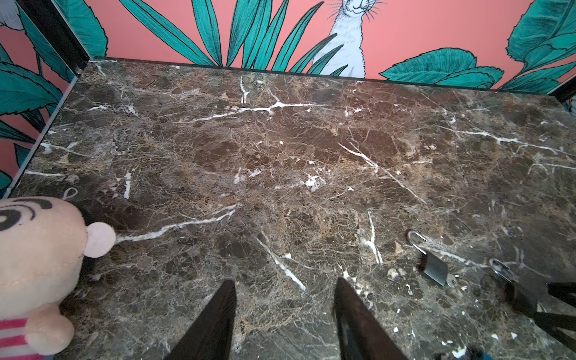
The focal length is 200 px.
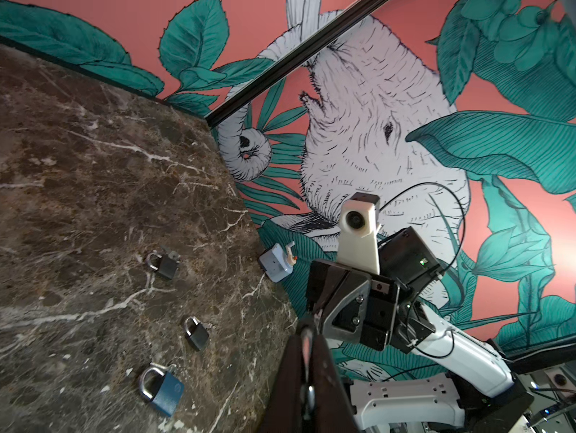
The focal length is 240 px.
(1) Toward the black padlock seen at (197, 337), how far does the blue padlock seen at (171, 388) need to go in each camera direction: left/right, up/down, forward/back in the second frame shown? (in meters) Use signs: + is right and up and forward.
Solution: [+0.004, +0.029, +0.071]
